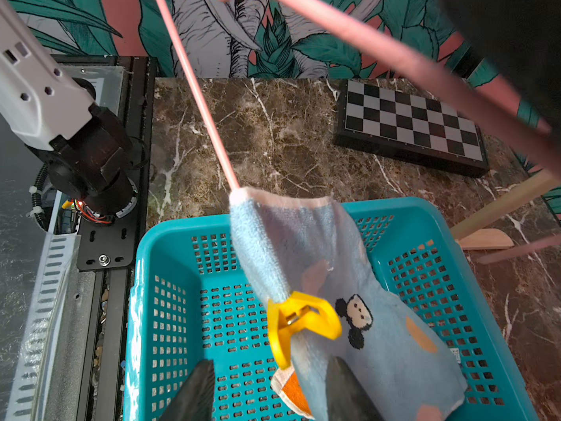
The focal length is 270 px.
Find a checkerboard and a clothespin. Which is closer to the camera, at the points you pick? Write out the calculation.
Checkerboard: at (412, 120), depth: about 49.9 cm
Clothespin: at (301, 317), depth: about 11.6 cm
Compare the depths: 11.6 < 49.9
Closer: clothespin
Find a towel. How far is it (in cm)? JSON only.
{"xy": [383, 358], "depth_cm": 26.4}
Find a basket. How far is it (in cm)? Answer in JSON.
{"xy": [161, 239], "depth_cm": 27.3}
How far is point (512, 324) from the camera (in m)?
0.379
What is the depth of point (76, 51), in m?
0.510
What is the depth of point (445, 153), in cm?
47.2
